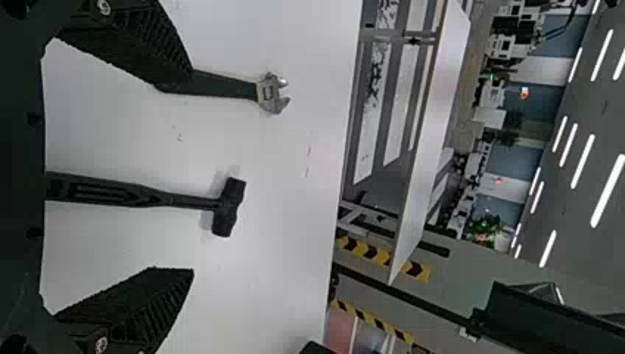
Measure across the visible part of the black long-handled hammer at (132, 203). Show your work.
Real span: about 17.5 cm
Endpoints: (60, 201), (236, 208)
Span in pixels = sqrt((236 - 60)^2 + (208 - 201)^2) = 176 px
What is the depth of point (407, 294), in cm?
175.5
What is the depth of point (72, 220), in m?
0.25
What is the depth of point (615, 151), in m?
5.24
